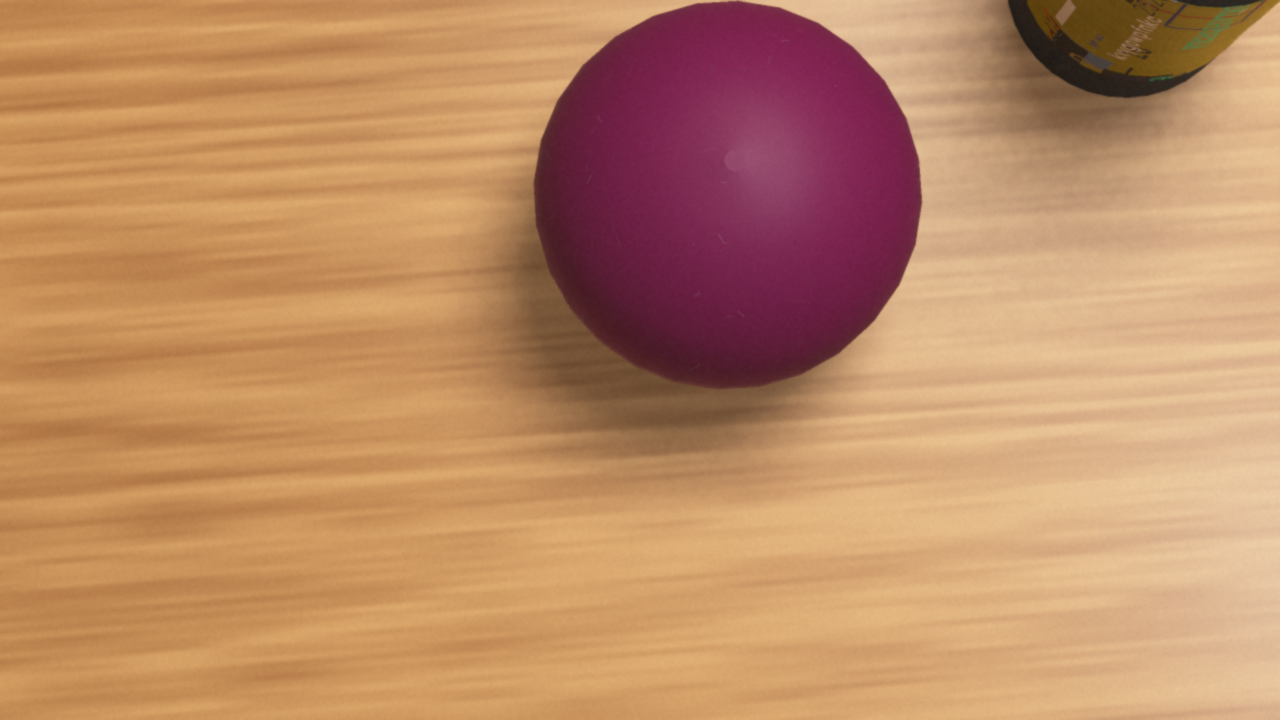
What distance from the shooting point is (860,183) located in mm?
359

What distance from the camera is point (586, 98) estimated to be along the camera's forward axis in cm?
36.7

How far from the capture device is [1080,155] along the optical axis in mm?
420

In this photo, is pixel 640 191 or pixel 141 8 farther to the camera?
pixel 141 8

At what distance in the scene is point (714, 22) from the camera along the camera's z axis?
1.202ft

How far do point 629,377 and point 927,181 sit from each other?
0.220ft

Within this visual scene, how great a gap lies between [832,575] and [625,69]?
10.7cm

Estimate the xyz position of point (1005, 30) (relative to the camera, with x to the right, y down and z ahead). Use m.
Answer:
(0.069, -0.062, 0.422)

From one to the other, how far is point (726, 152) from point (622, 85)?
0.023 metres

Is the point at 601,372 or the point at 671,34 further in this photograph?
the point at 601,372

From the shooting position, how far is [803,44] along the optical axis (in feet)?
1.195

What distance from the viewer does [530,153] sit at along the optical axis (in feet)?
1.377

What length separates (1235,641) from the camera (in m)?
0.411

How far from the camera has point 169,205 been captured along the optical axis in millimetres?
419

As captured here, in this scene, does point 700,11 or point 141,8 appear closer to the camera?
point 700,11

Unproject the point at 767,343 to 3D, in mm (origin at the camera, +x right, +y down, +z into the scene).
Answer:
(21, -3, 365)

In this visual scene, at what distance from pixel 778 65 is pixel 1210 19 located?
7.0 cm
